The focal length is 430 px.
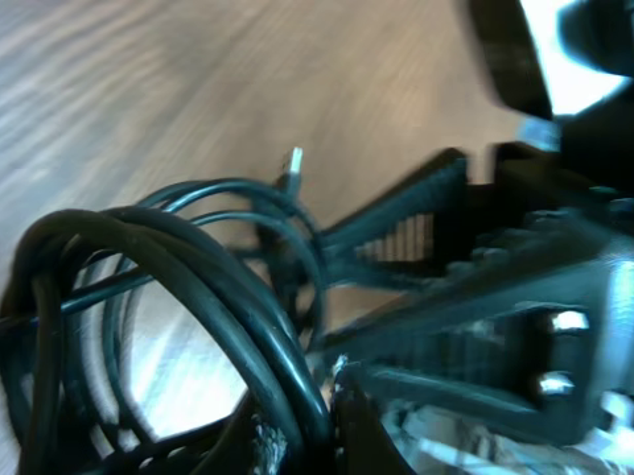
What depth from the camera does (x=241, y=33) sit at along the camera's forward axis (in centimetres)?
30.0

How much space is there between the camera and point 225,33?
29.1cm

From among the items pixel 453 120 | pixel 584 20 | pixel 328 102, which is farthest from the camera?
pixel 453 120

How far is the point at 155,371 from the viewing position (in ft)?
0.857

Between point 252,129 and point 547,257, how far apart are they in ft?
0.790

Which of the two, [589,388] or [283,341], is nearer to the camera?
[283,341]

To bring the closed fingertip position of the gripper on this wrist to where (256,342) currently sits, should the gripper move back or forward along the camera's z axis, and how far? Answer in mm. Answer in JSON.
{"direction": "back", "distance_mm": 21}

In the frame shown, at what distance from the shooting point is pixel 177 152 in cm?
26.9

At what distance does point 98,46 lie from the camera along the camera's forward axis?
23.6cm

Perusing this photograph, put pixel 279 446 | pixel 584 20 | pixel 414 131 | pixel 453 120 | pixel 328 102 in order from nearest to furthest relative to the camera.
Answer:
pixel 279 446 → pixel 584 20 → pixel 328 102 → pixel 414 131 → pixel 453 120

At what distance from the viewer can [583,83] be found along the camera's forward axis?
11.9 cm

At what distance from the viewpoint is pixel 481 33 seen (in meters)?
0.139

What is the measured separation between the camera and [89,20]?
0.233 m

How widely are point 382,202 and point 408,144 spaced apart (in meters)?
0.282

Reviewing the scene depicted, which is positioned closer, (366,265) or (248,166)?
(366,265)

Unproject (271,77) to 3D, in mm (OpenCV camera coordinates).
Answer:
(-34, -119, 319)

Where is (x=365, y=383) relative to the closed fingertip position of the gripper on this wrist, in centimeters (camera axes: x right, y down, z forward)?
(1.5, 0.8, 2.7)

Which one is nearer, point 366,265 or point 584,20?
point 584,20

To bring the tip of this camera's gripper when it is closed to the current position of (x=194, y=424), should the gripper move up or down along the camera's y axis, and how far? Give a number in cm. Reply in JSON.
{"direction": "down", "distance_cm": 8.8}

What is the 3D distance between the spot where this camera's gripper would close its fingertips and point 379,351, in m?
0.032

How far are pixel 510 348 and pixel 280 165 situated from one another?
0.237 meters

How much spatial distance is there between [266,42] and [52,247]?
0.268m

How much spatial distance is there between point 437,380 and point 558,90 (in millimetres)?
90

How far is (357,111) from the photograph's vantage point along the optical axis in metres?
0.384

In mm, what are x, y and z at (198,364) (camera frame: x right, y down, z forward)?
(-78, 84, 281)

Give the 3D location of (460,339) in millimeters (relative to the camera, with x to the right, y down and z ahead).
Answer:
(40, 29, 120)

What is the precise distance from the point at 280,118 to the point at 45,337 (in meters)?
0.259
